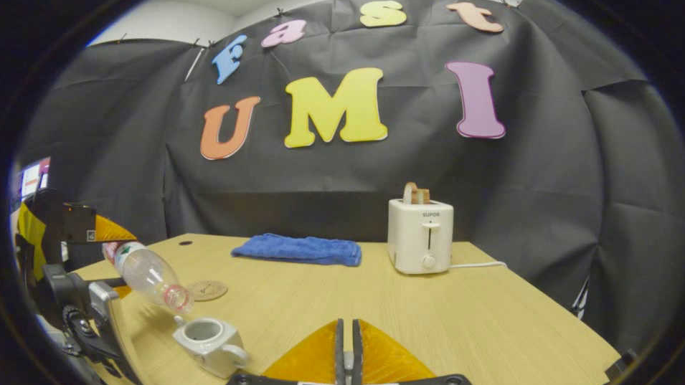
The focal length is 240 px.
From the lens, point (x=533, y=226) is about 51.3 cm away.
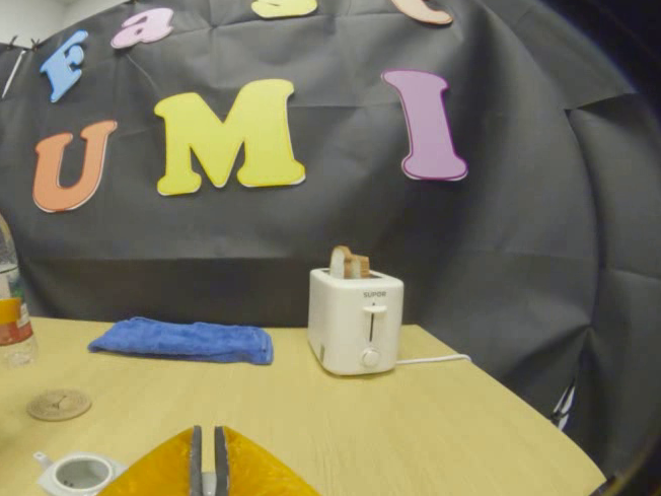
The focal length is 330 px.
From the lens, the teapot near (x=79, y=475) is about 12.0 cm away.
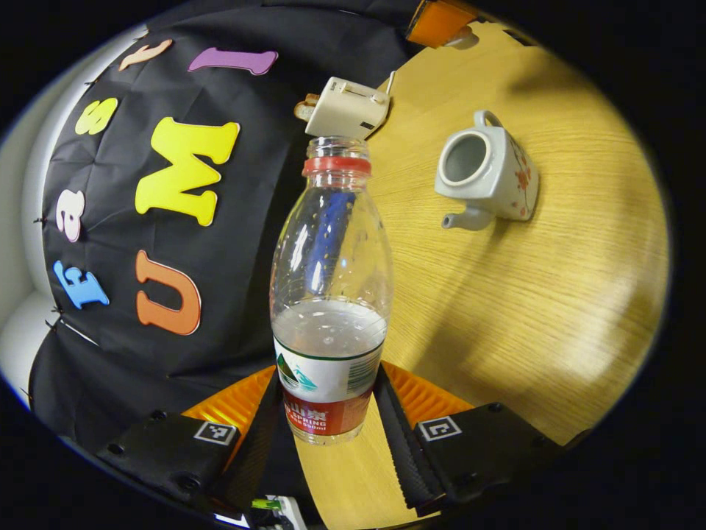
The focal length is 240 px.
From the lens, point (x=326, y=191) is about 9.7 cm away.
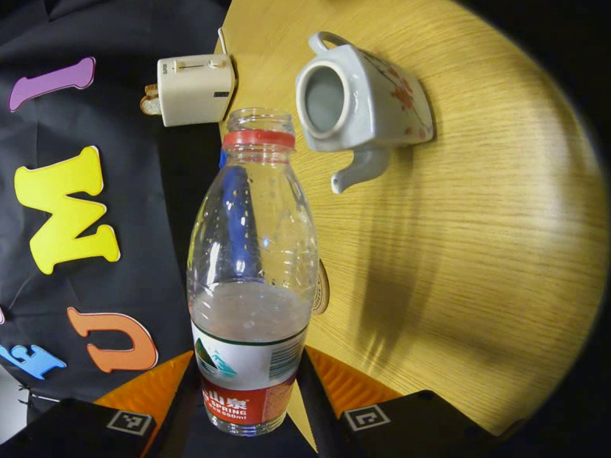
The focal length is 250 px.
From the lens, the bottle near (x=252, y=276) is about 9.0 cm away.
